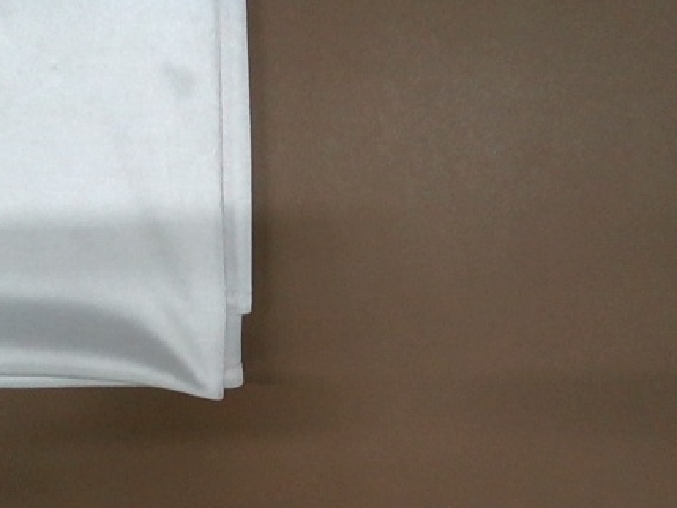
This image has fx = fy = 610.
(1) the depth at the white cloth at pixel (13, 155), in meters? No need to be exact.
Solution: 0.29 meters
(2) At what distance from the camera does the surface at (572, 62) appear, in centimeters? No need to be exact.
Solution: 30 centimeters
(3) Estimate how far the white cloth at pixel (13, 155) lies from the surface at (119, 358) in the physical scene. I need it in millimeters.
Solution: 111 millimeters
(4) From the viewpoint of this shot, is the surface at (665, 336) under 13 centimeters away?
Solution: no
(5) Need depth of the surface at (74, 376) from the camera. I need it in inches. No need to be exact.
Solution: 11 inches
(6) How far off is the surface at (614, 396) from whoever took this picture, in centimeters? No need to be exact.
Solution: 32 centimeters
